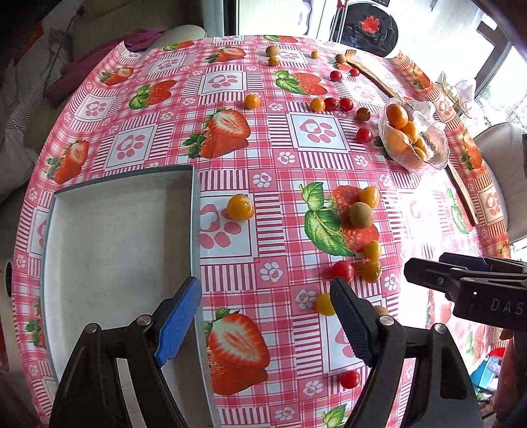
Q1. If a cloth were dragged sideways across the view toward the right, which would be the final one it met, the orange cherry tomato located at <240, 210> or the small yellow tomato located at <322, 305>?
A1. The small yellow tomato

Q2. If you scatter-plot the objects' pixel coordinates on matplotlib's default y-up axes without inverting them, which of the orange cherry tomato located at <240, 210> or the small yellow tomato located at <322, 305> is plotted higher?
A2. The small yellow tomato

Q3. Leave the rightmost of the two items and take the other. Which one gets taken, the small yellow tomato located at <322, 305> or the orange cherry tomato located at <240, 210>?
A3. The orange cherry tomato

